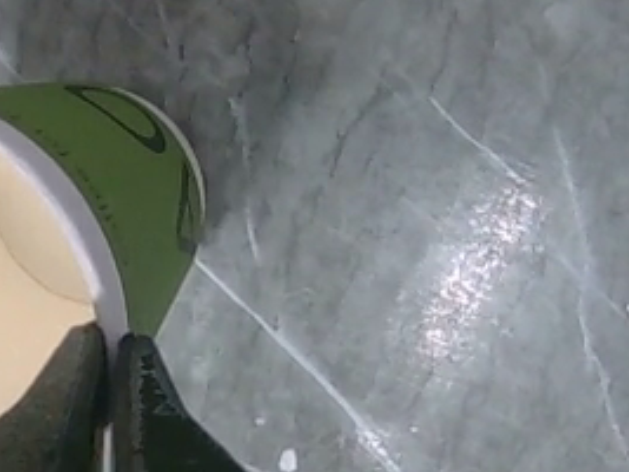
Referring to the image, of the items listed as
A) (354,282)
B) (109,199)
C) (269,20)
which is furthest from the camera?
(354,282)

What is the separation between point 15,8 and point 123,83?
0.035 meters

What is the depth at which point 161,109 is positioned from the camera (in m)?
0.244

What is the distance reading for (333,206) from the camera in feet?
0.823

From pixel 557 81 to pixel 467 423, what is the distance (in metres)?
0.098

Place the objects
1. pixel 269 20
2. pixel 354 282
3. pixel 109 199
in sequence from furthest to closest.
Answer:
1. pixel 354 282
2. pixel 269 20
3. pixel 109 199

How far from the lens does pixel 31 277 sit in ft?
0.769

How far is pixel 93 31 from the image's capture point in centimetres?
23.8

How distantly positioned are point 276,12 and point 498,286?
3.66 inches

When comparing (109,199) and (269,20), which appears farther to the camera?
(269,20)

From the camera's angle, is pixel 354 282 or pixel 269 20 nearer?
pixel 269 20

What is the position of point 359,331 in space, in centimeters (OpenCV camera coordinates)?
(1.2, 2.7, 26.3)

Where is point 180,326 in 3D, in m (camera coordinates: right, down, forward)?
(-0.039, 0.026, 0.265)

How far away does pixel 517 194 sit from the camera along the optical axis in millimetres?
248

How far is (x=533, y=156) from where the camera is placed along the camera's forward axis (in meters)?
0.244

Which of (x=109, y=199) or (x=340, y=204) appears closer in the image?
(x=109, y=199)

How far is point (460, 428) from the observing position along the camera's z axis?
27.1 cm

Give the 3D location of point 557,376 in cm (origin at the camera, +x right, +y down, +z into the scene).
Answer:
(6.5, 3.8, 26.5)

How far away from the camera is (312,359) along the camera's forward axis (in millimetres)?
266

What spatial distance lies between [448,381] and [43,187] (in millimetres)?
161

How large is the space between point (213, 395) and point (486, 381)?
0.253 feet

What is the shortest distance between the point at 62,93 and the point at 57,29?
5.4cm

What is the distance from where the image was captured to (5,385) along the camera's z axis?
0.197 meters
